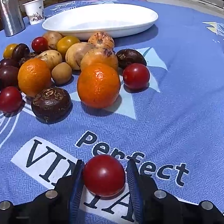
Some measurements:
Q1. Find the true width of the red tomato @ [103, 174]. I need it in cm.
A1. 3.0 cm

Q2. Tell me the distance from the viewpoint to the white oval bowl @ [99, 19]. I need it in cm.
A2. 34.3 cm

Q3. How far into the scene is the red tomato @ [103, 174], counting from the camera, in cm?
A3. 10.1 cm

